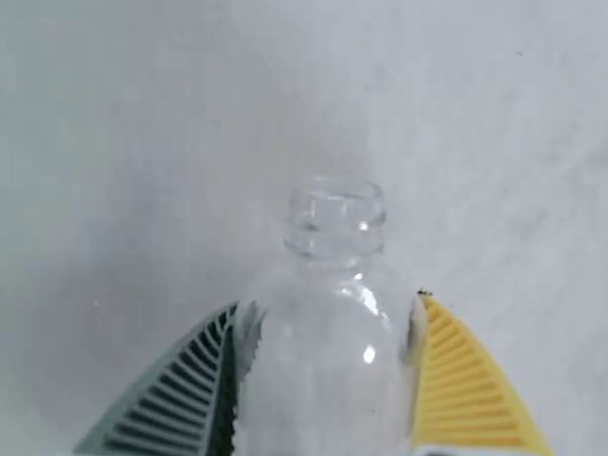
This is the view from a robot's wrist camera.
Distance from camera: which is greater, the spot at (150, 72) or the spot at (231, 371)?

Looks like the spot at (150, 72).

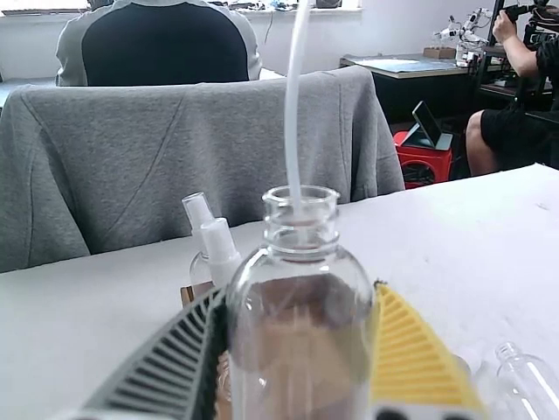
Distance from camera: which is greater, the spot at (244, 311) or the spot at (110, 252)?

Looks like the spot at (110, 252).

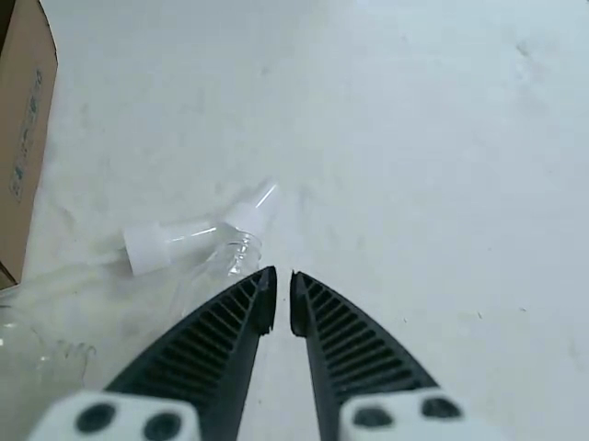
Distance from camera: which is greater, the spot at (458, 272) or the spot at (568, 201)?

Looks like the spot at (568, 201).

